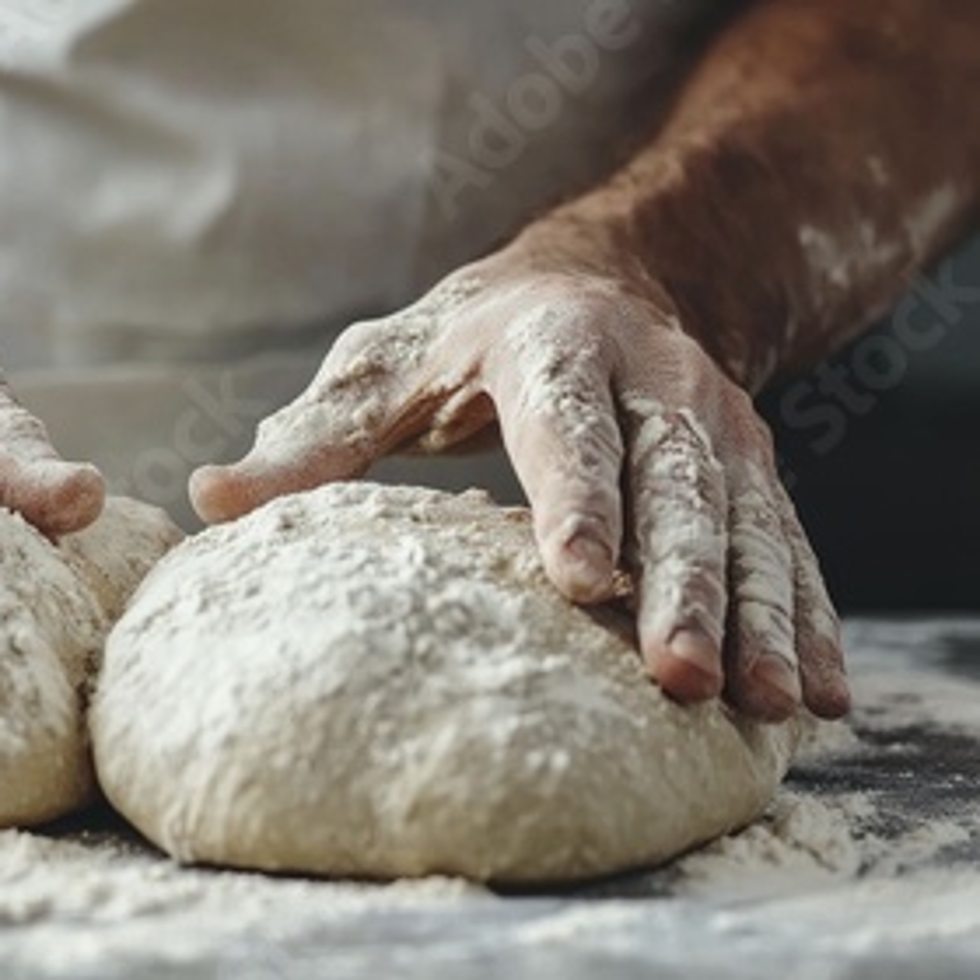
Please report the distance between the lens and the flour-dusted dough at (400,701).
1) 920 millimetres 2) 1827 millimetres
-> 1) 920 millimetres
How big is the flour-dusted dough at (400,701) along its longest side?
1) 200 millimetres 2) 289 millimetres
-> 1) 200 millimetres
